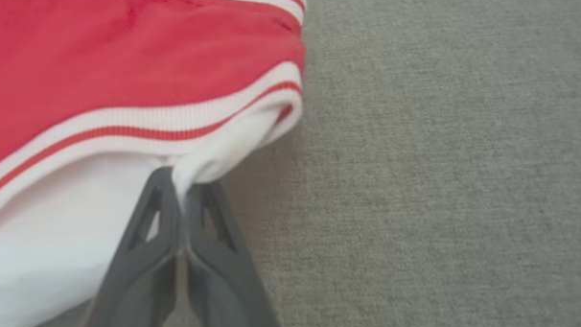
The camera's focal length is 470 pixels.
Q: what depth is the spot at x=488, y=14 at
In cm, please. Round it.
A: 22
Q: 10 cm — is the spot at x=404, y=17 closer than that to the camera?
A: no
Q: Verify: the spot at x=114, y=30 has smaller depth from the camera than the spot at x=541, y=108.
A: yes
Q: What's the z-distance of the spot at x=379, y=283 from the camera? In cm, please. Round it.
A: 14
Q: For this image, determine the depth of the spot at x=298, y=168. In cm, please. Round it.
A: 17
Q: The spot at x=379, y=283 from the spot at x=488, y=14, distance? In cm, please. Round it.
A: 14
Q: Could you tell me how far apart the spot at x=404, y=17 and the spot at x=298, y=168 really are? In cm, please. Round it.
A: 10
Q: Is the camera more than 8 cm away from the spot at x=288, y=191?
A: yes
